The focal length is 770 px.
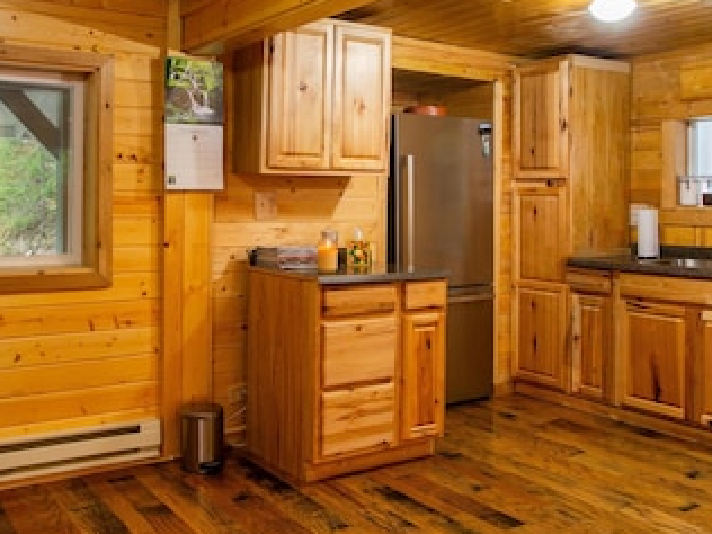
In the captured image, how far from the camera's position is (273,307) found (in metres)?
3.63

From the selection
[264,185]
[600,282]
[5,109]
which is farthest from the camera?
[600,282]

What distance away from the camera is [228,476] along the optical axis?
3539 millimetres

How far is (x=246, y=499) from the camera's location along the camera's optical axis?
10.7 feet

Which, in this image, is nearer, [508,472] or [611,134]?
[508,472]

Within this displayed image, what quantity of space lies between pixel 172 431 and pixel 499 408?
6.93ft

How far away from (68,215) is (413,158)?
1.99 meters

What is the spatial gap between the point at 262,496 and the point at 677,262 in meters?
2.86

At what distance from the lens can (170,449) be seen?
3.68 m

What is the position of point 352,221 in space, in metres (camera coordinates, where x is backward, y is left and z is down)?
(-4.33, 0.03, -0.26)

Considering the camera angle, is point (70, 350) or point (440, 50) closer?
point (70, 350)

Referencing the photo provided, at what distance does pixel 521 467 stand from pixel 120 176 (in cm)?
234

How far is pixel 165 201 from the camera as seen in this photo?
141 inches

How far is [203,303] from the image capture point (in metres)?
3.74

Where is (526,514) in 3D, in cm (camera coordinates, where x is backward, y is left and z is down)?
(-324, -67, 99)

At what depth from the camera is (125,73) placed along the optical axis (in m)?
3.46

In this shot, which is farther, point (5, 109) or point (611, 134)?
point (611, 134)

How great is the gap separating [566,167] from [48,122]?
10.2 feet

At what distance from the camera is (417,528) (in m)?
3.06

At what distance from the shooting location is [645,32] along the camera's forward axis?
450 centimetres

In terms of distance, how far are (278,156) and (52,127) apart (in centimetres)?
107

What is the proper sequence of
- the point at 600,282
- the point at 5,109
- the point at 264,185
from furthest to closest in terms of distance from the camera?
the point at 600,282, the point at 264,185, the point at 5,109

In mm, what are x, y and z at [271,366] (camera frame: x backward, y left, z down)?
(-3655, 410, 467)
